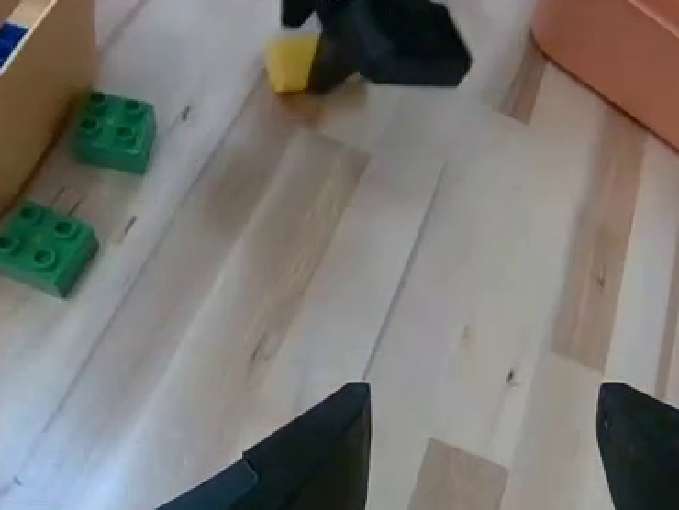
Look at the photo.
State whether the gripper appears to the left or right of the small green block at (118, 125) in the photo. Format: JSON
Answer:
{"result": "right"}
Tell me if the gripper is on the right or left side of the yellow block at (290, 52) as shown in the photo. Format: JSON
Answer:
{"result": "right"}
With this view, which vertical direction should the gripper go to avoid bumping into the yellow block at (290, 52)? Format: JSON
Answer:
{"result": "down"}
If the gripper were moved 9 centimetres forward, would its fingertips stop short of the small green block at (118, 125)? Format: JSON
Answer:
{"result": true}
